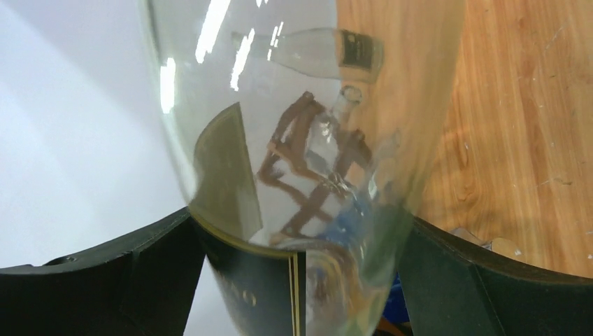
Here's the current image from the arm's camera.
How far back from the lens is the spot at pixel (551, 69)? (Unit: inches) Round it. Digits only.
11
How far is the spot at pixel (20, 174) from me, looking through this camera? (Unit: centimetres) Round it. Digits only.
57
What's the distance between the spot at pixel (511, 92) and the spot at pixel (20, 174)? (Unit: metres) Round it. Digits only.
0.81
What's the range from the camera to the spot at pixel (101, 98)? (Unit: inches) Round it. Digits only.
23
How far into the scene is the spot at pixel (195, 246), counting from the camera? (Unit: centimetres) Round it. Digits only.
13
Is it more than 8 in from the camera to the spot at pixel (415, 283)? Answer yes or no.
no
